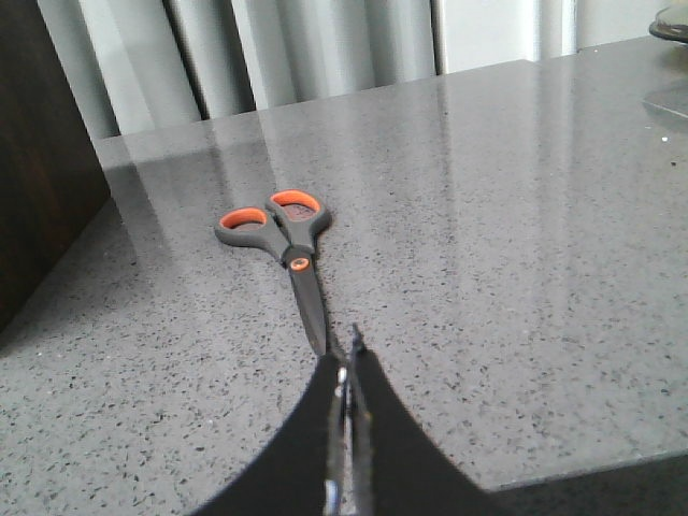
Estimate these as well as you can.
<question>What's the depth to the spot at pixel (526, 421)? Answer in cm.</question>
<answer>Depth: 19.5cm.</answer>
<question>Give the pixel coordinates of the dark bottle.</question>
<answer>No dark bottle in view, so I can't say.</answer>
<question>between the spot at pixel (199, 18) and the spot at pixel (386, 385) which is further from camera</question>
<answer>Probably the spot at pixel (199, 18).</answer>
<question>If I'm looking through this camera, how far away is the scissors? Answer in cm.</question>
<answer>Around 32.7cm.</answer>
